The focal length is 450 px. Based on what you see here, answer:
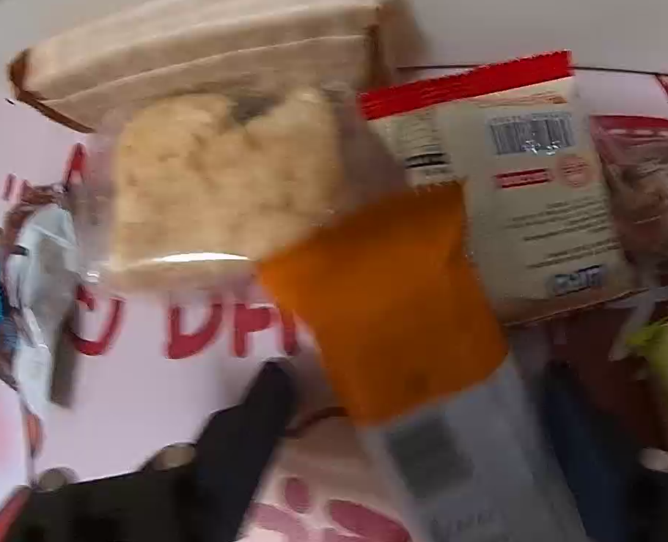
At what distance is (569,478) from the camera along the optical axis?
0.266 feet

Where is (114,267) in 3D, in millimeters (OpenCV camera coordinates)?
(-61, 0, 114)

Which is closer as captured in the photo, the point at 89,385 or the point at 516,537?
the point at 516,537

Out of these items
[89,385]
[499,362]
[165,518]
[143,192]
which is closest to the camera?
[165,518]

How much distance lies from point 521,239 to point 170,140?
102mm

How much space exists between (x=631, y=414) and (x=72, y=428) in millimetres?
185

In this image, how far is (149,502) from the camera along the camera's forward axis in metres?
0.068

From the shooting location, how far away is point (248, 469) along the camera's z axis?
90 mm

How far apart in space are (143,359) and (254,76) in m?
0.095

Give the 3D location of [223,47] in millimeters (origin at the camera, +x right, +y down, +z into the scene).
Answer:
(-32, -58, 108)

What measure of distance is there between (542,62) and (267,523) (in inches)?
6.49

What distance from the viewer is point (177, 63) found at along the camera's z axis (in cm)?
11.2

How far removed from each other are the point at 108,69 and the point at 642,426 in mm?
190

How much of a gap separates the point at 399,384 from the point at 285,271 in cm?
3.5

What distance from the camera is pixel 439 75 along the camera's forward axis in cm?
14.4

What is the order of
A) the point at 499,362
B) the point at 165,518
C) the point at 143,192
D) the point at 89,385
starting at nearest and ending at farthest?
the point at 165,518
the point at 499,362
the point at 143,192
the point at 89,385

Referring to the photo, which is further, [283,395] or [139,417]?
[139,417]

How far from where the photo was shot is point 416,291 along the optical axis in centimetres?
9.3

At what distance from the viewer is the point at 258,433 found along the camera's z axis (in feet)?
0.311

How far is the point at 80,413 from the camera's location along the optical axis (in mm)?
137

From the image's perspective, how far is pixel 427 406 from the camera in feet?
0.294

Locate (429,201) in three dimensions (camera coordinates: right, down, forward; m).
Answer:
(0.020, -0.015, 0.094)

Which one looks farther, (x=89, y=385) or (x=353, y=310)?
(x=89, y=385)
